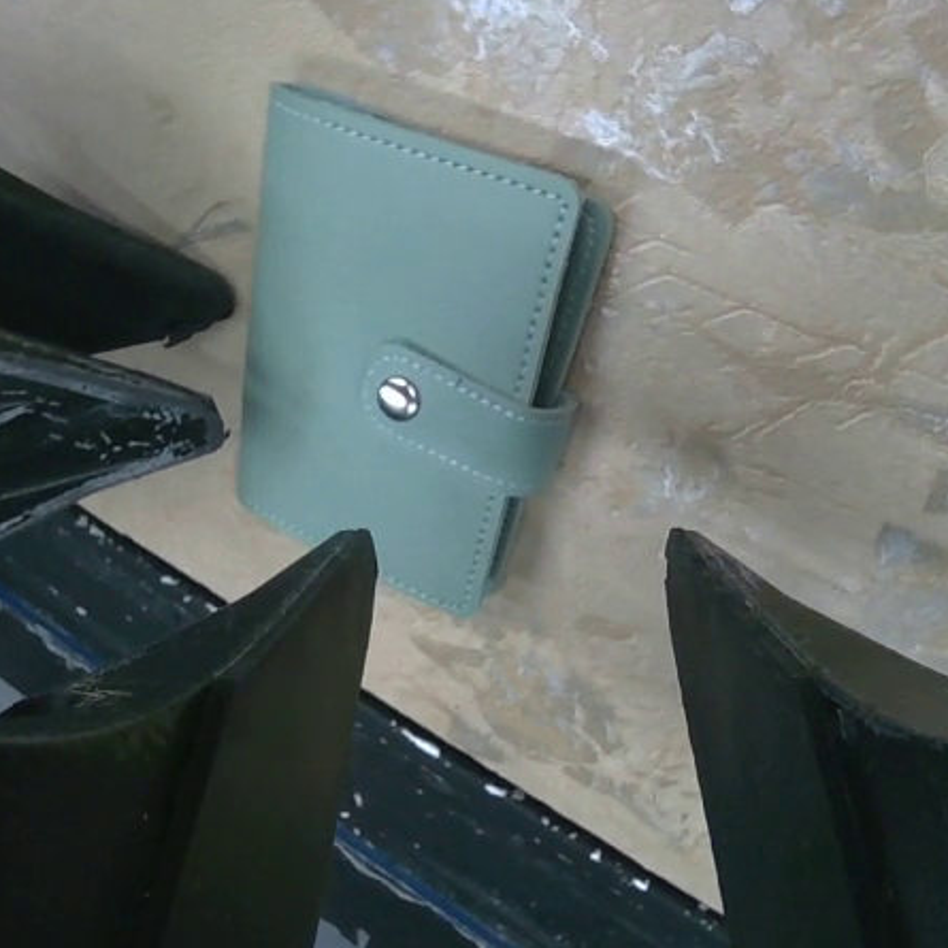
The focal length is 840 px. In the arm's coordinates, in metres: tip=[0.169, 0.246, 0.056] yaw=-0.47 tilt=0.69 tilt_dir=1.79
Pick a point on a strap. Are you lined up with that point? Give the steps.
Strap: pixel (425, 403)
Where the gripper would land, going straight down: (610, 467)
Error right in the picture ≈ -0.034 m
Error up in the picture ≈ 0.016 m
Picture right, in the arm's axes = (cos(yaw), sin(yaw)) = (cos(-0.47), sin(-0.47)) = (0.892, -0.453)
Picture up, in the arm's axes = (-sin(yaw), cos(yaw)) = (0.453, 0.892)
Move = error right * picture right + error up * picture up = -0.034 * (0.892, -0.453) + 0.016 * (0.453, 0.892) = (-0.023, 0.030) m
New position = tip + move = (0.169, 0.246) + (-0.023, 0.030) = (0.146, 0.276) m
Distance to move = sqrt((-0.023)^2 + 0.030^2) = 0.038 m
Lined up (within 0.02 m)? 0.038 >= 0.02, so no
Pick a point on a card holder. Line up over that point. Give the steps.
Card holder: pixel (429, 267)
Where the gripper would land, going straight down: (610, 467)
Error right in the picture ≈ -0.032 m
Error up in the picture ≈ 0.044 m
Picture right, in the arm's axes = (cos(yaw), sin(yaw)) = (cos(-0.47), sin(-0.47)) = (0.892, -0.453)
Picture up, in the arm's axes = (-sin(yaw), cos(yaw)) = (0.453, 0.892)
Move = error right * picture right + error up * picture up = -0.032 * (0.892, -0.453) + 0.044 * (0.453, 0.892) = (-0.009, 0.054) m
New position = tip + move = (0.169, 0.246) + (-0.009, 0.054) = (0.160, 0.300) m
Distance to move = sqrt((-0.009)^2 + 0.054^2) = 0.055 m
Lined up already (within 0.02 m)? 0.055 >= 0.02, so no
